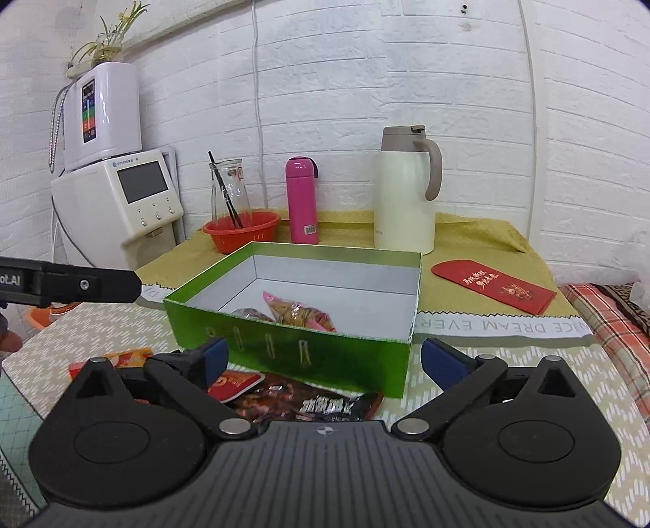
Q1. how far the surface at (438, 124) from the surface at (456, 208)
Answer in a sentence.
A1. The direct distance between the surface at (438, 124) and the surface at (456, 208) works out to 19.3 centimetres.

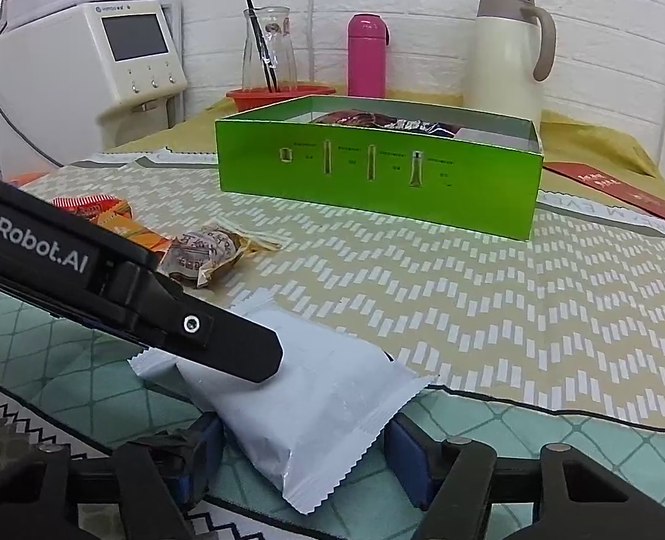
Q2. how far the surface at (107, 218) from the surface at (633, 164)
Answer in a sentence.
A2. The direct distance between the surface at (107, 218) and the surface at (633, 164) works out to 76.3 centimetres.

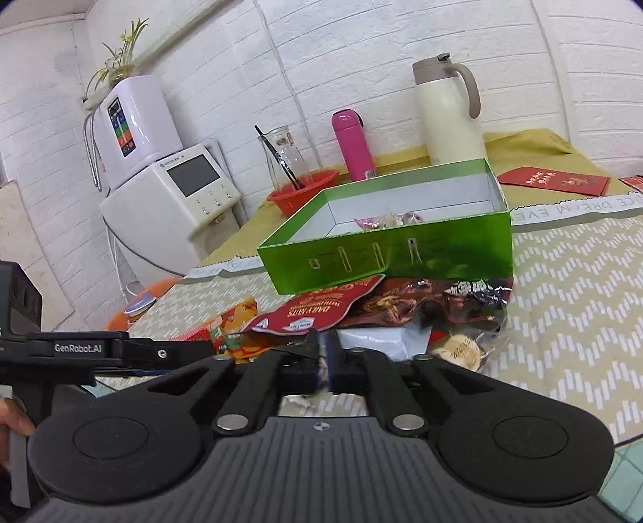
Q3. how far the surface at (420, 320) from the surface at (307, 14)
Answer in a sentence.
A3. The direct distance between the surface at (420, 320) and the surface at (307, 14) works out to 75.2 centimetres.

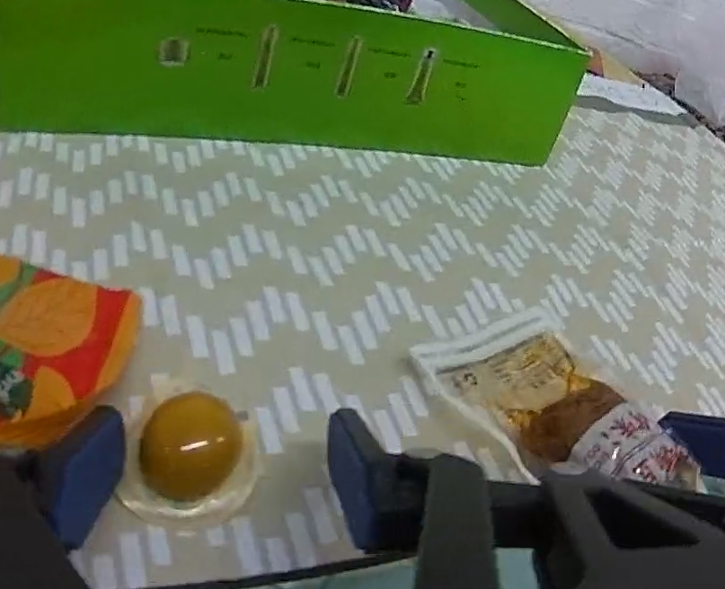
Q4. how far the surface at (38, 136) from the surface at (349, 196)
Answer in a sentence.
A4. The direct distance between the surface at (38, 136) and the surface at (349, 196) works out to 13.2 centimetres.

